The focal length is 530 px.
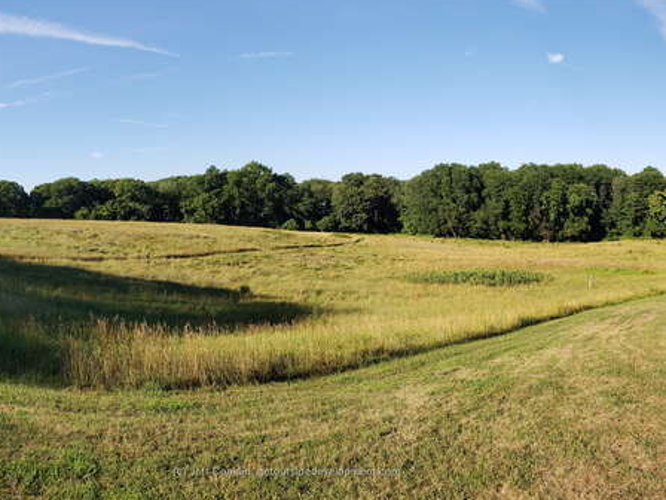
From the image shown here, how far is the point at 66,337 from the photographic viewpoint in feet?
44.1

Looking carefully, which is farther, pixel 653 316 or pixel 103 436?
pixel 653 316

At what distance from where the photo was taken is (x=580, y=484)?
6.64 metres

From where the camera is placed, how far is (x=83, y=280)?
27.9m

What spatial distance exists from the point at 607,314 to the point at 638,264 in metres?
42.8

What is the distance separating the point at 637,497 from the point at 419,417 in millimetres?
3063

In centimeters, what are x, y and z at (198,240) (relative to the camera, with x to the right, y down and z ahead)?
(-1597, -115, 6112)

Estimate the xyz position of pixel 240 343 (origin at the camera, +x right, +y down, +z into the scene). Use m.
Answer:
(-2.48, 2.44, 13.76)

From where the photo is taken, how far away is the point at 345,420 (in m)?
8.39

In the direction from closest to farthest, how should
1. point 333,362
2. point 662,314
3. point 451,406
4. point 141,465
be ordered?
point 141,465 < point 451,406 < point 333,362 < point 662,314

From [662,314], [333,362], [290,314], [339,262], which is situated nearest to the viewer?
[333,362]

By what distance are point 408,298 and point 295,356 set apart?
17.6 m

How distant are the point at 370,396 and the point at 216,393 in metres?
3.09

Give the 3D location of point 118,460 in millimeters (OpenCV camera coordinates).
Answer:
(-2591, 2528, 6159)

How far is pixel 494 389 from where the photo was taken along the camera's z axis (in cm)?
1013

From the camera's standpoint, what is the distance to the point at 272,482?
6171 millimetres

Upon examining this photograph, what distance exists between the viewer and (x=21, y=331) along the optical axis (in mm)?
13305

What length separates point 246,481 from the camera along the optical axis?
613 cm

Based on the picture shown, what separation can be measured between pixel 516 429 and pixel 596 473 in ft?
4.56

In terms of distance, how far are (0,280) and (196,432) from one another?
69.9 ft

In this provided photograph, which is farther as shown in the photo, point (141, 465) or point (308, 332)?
point (308, 332)

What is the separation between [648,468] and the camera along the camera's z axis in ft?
23.0

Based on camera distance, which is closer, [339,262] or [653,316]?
[653,316]
